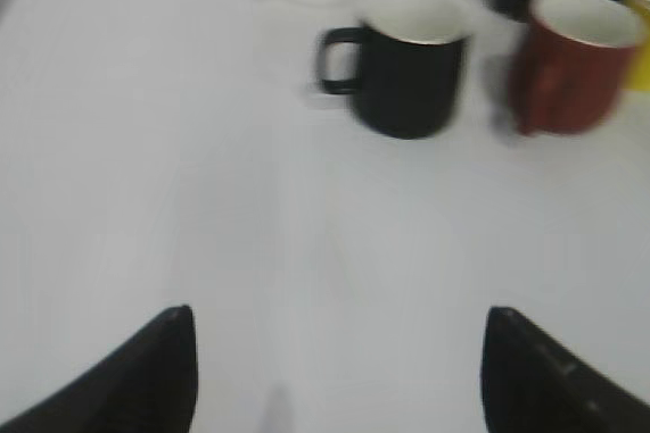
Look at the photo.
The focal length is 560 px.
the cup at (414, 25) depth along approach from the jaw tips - 14 inches
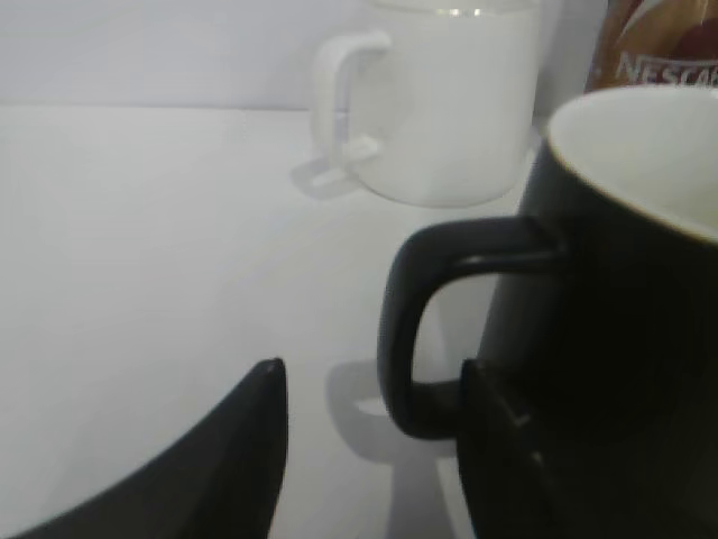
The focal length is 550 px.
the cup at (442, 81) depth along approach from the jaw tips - 5 inches
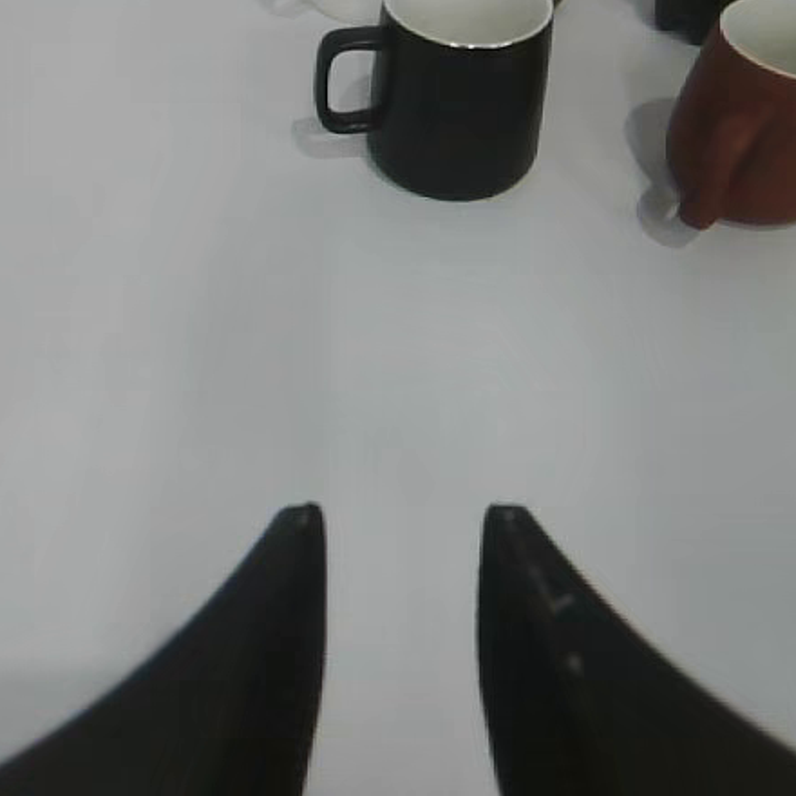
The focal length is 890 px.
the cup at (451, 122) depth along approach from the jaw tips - 12 inches
